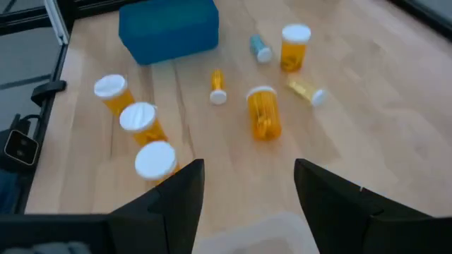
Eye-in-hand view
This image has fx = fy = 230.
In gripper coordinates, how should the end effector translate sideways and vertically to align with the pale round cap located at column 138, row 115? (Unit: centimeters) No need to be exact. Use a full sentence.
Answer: It's 12 cm left and 3 cm down in the gripper's frame.
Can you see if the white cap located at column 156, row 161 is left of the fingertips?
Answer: Yes
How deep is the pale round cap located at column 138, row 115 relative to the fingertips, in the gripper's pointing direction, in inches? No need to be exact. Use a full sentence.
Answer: Along the gripper's pointing direction, the pale round cap located at column 138, row 115 lies ahead of the fingertips by 7 in.
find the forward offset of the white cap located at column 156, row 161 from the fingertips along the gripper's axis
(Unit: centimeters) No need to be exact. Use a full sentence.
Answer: Moving straight along its axis, the tool tip reaches the level of the white cap located at column 156, row 161 after 12 cm.
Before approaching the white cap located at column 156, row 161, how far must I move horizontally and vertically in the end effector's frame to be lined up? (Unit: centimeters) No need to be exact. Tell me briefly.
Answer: Move the gripper 9 cm left and 6 cm down.
